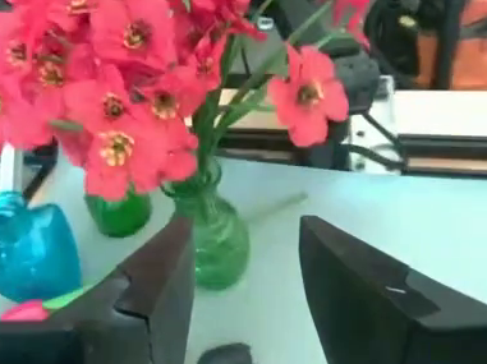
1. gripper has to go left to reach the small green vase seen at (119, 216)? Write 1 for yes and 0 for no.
1
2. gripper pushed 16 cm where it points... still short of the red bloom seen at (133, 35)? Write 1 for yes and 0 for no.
0
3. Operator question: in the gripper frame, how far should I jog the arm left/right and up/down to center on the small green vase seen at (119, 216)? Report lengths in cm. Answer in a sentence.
Move the gripper 11 cm left and 15 cm down.
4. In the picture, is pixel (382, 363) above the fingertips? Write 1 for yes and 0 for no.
0.
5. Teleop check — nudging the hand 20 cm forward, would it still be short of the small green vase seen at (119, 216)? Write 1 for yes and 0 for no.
1
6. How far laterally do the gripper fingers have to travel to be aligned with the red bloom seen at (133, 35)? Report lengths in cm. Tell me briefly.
4 cm left, roughly.
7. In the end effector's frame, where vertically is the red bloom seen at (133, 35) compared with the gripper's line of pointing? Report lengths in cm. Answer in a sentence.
You need 5 cm up.
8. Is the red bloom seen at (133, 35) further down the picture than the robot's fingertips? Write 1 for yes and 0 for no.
0.
